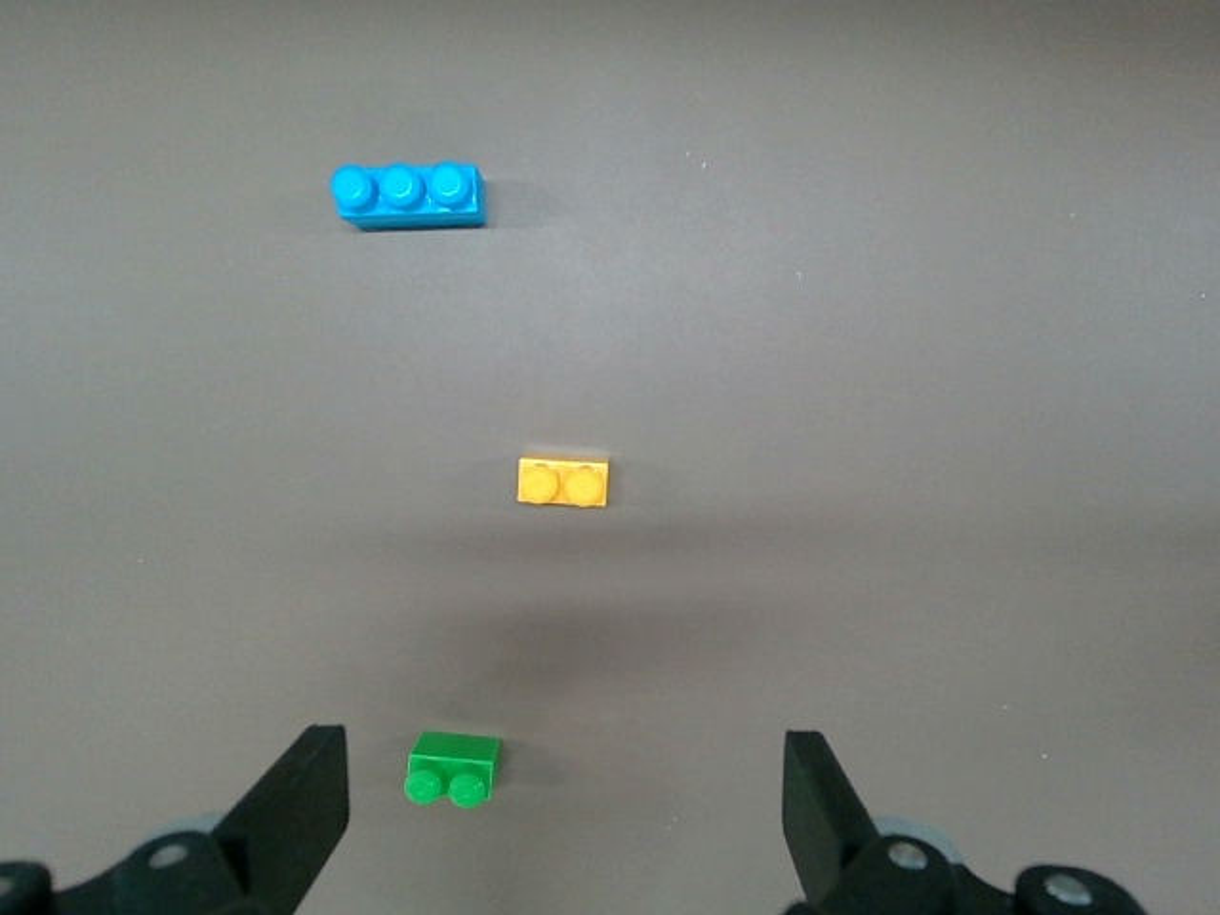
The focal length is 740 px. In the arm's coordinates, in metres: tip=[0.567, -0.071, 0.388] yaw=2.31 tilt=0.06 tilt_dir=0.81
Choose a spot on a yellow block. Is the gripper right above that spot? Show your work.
Yellow block: pixel (548, 481)
Where the gripper would land: (599, 478)
Offset right in the image ≈ -0.036 m
Offset up in the image ≈ -0.001 m
Image right, in the arm's axes = (cos(yaw), sin(yaw)) = (cos(2.31), sin(2.31)) = (-0.674, 0.739)
Image up, in the arm's axes = (-sin(yaw), cos(yaw)) = (-0.739, -0.674)
Move = offset right × image right + offset up × image up = -0.036 × (-0.674, 0.739) + (-0.001) × (-0.739, -0.674) = (0.025, -0.026) m
New position = tip + move = (0.567, -0.071) + (0.025, -0.026) = (0.592, -0.097) m
Distance to move = √(0.025² + (-0.026)²) = 0.036 m
Lined up (within 0.02 m)? 0.036 ≥ 0.02, so no
